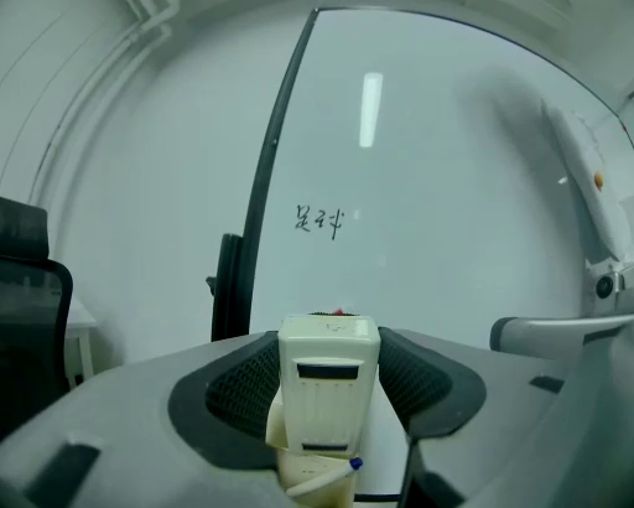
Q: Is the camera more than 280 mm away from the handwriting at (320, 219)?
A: No
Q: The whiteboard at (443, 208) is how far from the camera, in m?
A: 0.160 m.
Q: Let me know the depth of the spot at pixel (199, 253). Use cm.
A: Depth: 55.7 cm.
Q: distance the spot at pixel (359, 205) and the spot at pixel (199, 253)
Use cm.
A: That's roughly 57.3 cm.
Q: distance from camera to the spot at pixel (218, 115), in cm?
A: Depth: 63.6 cm.
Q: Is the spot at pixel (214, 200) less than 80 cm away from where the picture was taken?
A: Yes
